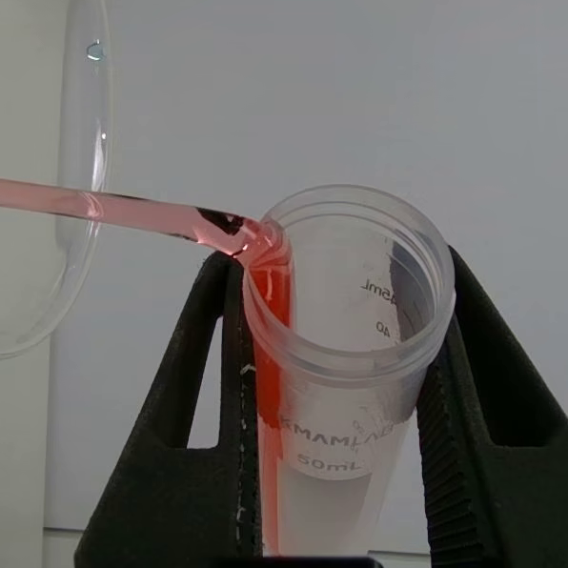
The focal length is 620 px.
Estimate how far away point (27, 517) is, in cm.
33.1
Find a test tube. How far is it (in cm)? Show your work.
Position in the image: (323, 410)
Endpoints: (256, 370), (425, 370)
Apparent span = 425 − 256 = 169 px
Actual span ≈ 2.7 cm
Depth = focal length × actual span / apparent span = 620 × 2.7 / 169 = 9.9 cm
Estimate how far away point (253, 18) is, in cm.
35.2
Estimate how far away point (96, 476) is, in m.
0.36
